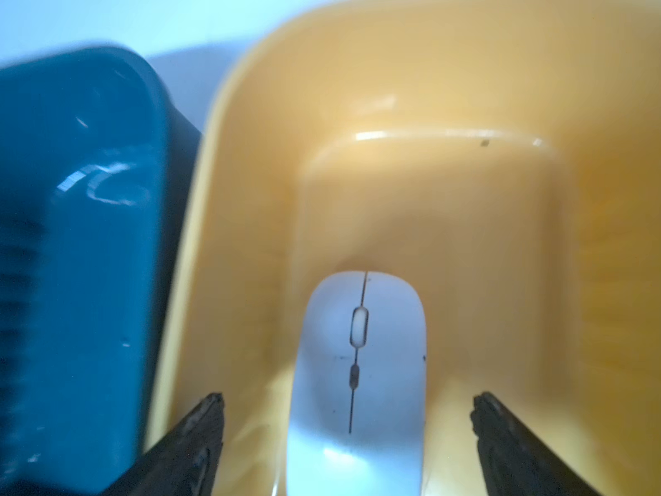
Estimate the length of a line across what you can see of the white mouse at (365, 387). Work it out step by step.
Actual size: about 5.5 cm
Endpoints: (293, 385), (425, 389)
Apparent size = sqrt((425 - 293)^2 + (389 - 385)^2) = 132 px
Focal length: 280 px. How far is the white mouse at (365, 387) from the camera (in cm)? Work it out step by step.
Depth = focal length * actual size / apparent size = 280 * 5.5 / 132 = 11.7 cm
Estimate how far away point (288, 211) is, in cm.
14.7
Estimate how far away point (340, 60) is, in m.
0.110
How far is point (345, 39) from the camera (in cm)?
10.3
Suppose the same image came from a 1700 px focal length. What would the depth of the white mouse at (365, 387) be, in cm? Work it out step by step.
Depth = focal length * actual size / apparent size = 1700 * 5.5 / 132 = 70.8 cm
